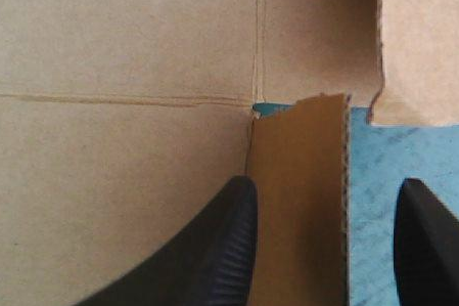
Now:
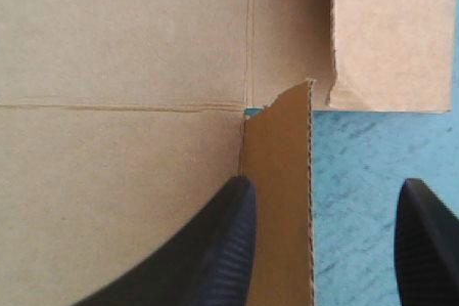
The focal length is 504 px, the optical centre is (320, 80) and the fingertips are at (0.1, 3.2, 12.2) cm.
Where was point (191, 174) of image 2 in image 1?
[183, 189]
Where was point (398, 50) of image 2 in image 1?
out of view
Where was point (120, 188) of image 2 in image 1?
[91, 205]
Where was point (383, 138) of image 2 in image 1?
[432, 144]
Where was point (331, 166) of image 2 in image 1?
[364, 178]
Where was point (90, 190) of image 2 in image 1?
[53, 205]
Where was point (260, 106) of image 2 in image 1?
[273, 104]
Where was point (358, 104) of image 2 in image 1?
[412, 120]
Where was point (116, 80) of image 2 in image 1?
[86, 63]
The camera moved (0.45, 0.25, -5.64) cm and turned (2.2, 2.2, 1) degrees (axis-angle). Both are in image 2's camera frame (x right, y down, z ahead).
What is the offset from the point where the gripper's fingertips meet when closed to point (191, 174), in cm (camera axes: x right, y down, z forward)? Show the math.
Same point in image 1: (183, 189)
Lens distortion: small
Corrected for the turn = (183, 189) rotated by (-2.2, -2.2, -1) degrees = (163, 213)
Disparity in y = 213 - 174 = 39 px
Pixels from centre = 213 - 80 = 133 px
Depth = (focal length * move down - pixels from centre * move ahead) / disparity = (504 * 0.25 - 133 * (-5.64)) / 39 = (126 - (-750.12)) / 39 = 876.12 / 39 = 22.5 cm
Right of the camera = (x - centre x) * depth / focal length = (191 - 320) * 22.5 / 504 = -5.8 cm
Down from the camera = (y - centre y) * depth / focal length = (174 - 80) * 22.5 / 504 = 4.2 cm
Offset = (right, down, depth) - fingertips = (-5.8, 4.2, 22.5) - (0.1, 3.2, 12.2) = (-5.9, 1.0, 10.3) cm
Between the fingers? no
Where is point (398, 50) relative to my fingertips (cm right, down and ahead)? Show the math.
Same point in image 1: out of view, so can't triangulate
Depth ≈ 20.7 cm
Right of the camera = (x - centre x) * depth / focal length = (398 - 320) * 20.7 / 504 = 3.2 cm
Down from the camera = (y - centre y) * depth / focal length = (50 - 80) * 20.7 / 504 = -1.2 cm
Offset = (right, down, depth) - fingertips = (3.2, -1.2, 20.7) - (0.1, 3.2, 12.2) = (3.1, -4.4, 8.5) cm
Between the fingers? no
